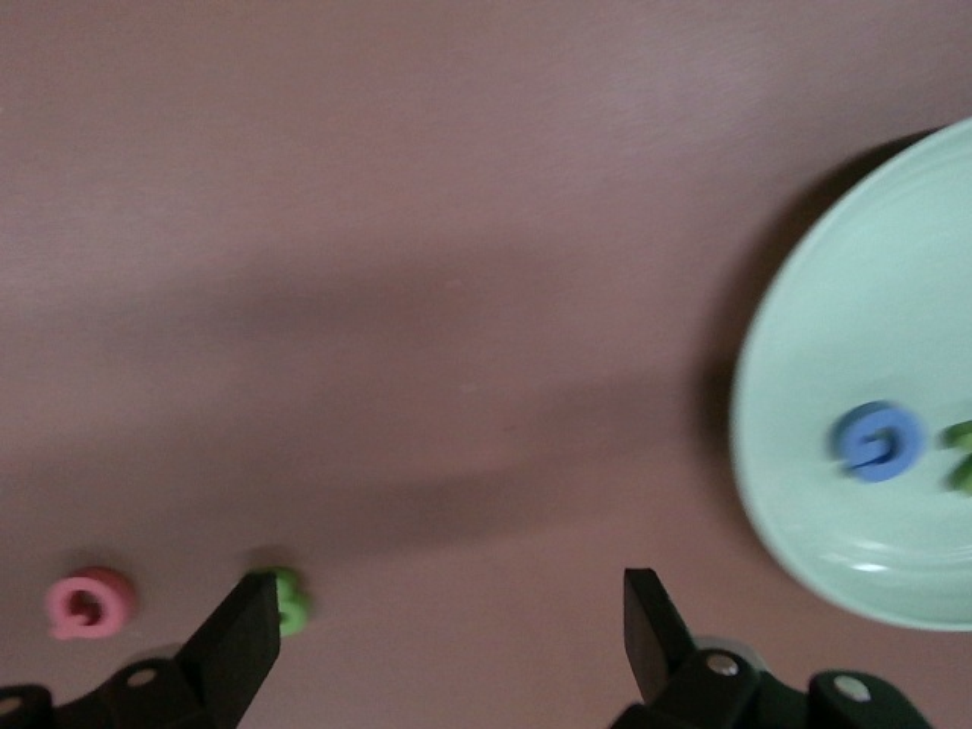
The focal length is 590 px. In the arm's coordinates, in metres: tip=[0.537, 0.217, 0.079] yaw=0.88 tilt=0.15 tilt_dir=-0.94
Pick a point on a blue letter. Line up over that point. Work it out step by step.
Blue letter: pixel (880, 441)
Spot straight below the gripper: (468, 459)
Offset right in the image ≈ 0.163 m
Offset up in the image ≈ 0.010 m
Image right, in the arm's axes = (cos(yaw), sin(yaw)) = (cos(0.88), sin(0.88)) = (0.637, 0.771)
Image up, in the arm's axes = (-sin(yaw), cos(yaw)) = (-0.771, 0.637)
Move = offset right × image right + offset up × image up = 0.163 × (0.637, 0.771) + 0.010 × (-0.771, 0.637) = (0.096, 0.132) m
Target = tip + move = (0.537, 0.217) + (0.096, 0.132) = (0.633, 0.349) m
Length of the move = √(0.096² + 0.132²) = 0.163 m
Lined up to begin with (within 0.02 m)? 0.163 ≥ 0.02, so no
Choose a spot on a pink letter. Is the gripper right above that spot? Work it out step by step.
Pink letter: pixel (91, 603)
Spot straight below the gripper: (468, 459)
Offset right in the image ≈ -0.175 m
Offset up in the image ≈ -0.071 m
Image right, in the arm's axes = (cos(yaw), sin(yaw)) = (cos(0.88), sin(0.88)) = (0.637, 0.771)
Image up, in the arm's axes = (-sin(yaw), cos(yaw)) = (-0.771, 0.637)
Move = offset right × image right + offset up × image up = -0.175 × (0.637, 0.771) + (-0.071) × (-0.771, 0.637) = (-0.057, -0.180) m
Target = tip + move = (0.537, 0.217) + (-0.057, -0.180) = (0.480, 0.037) m
Length of the move = √((-0.057)² + (-0.180)²) = 0.189 m
Lined up (within 0.02 m)? 0.189 ≥ 0.02, so no
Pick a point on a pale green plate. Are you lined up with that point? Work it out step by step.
Pale green plate: pixel (851, 304)
Spot straight below the gripper: (468, 459)
Offset right in the image ≈ 0.147 m
Offset up in the image ≈ 0.064 m
Image right, in the arm's axes = (cos(yaw), sin(yaw)) = (cos(0.88), sin(0.88)) = (0.637, 0.771)
Image up, in the arm's axes = (-sin(yaw), cos(yaw)) = (-0.771, 0.637)
Move = offset right × image right + offset up × image up = 0.147 × (0.637, 0.771) + 0.064 × (-0.771, 0.637) = (0.044, 0.154) m
Target = tip + move = (0.537, 0.217) + (0.044, 0.154) = (0.581, 0.371) m
Length of the move = √(0.044² + 0.154²) = 0.160 m
Lined up (within 0.02 m)? 0.160 ≥ 0.02, so no
